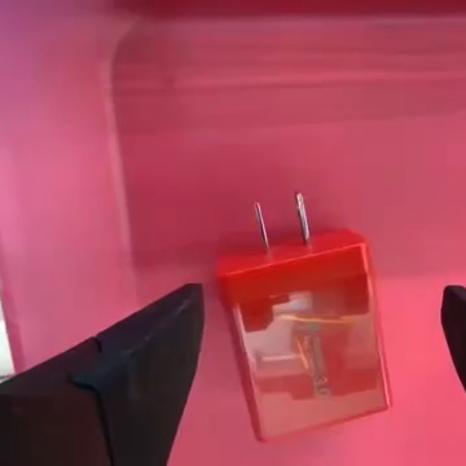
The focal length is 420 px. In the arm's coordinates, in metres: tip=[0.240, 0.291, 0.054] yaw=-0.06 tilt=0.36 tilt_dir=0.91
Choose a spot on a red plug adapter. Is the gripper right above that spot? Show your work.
Red plug adapter: pixel (304, 329)
Going straight down, the gripper lands at: (307, 299)
Error right in the image ≈ 0.000 m
Error up in the image ≈ -0.009 m
Image right, in the arm's axes = (cos(yaw), sin(yaw)) = (cos(-0.06), sin(-0.06)) = (0.998, -0.060)
Image up, in the arm's axes = (-sin(yaw), cos(yaw)) = (0.060, 0.998)
Move = error right × image right + error up × image up = 0.000 × (0.998, -0.060) + (-0.009) × (0.060, 0.998) = (-0.001, -0.009) m
Goal = tip + move = (0.240, 0.291) + (-0.001, -0.009) = (0.239, 0.282) m
Length of the move = √((-0.001)² + (-0.009)²) = 0.009 m
Lined up (within 0.02 m)? 0.009 < 0.02, so yes
